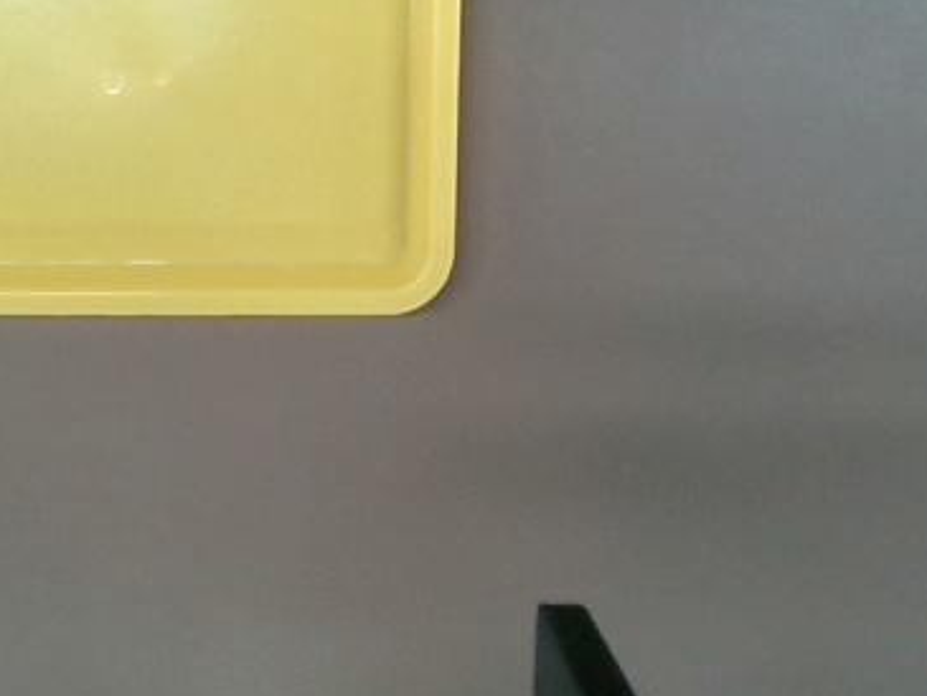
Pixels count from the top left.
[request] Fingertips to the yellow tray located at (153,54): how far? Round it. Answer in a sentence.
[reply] The gap is 45 cm.
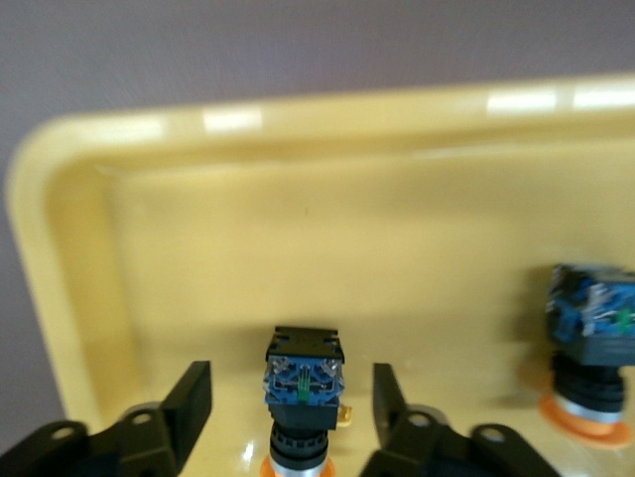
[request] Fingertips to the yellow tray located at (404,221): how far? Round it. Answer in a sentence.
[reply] The gap is 9 cm.
